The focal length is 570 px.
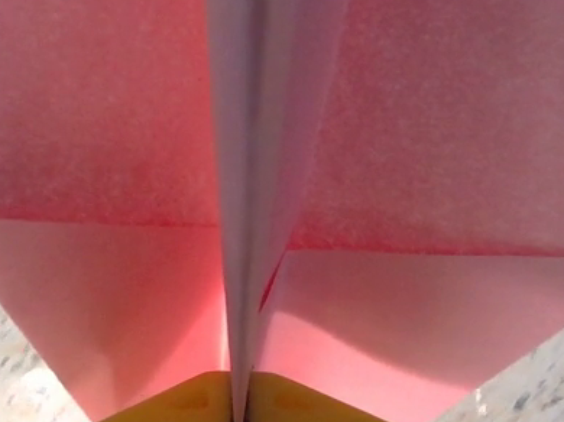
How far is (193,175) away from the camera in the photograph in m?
0.082

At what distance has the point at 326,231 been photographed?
0.082 m

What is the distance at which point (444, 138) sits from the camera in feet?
0.286

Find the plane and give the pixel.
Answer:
[75,100]

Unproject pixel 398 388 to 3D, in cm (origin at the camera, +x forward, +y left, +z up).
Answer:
(11.2, -2.2, -3.4)

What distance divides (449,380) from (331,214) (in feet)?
0.160

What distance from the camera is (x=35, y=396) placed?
180mm

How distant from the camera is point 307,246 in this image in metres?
0.082

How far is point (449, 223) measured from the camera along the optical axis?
0.280ft

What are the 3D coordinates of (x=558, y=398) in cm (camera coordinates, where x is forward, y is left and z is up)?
(16.6, -7.7, -5.2)

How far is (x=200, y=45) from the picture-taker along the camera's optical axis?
0.085 m

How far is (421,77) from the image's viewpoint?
8.8 centimetres
